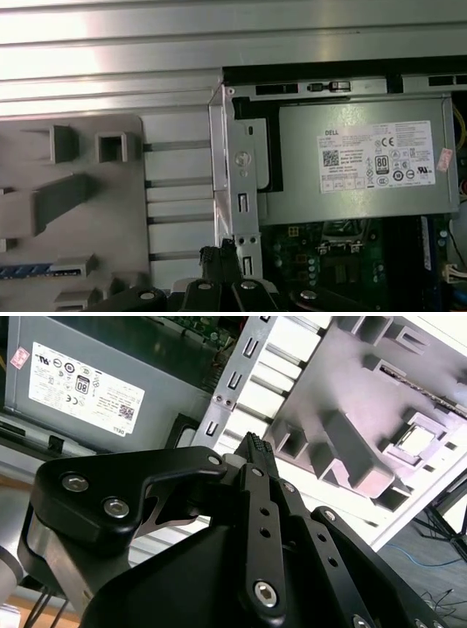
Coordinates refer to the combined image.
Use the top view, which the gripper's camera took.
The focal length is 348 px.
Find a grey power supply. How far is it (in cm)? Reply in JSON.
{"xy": [357, 165], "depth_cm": 22.7}
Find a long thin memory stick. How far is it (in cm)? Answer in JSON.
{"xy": [17, 270], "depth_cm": 35.6}
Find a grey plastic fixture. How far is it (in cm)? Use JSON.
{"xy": [107, 201], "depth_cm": 37.3}
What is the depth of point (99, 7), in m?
0.386
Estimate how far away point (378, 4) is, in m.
0.394
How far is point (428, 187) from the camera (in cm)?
22.7
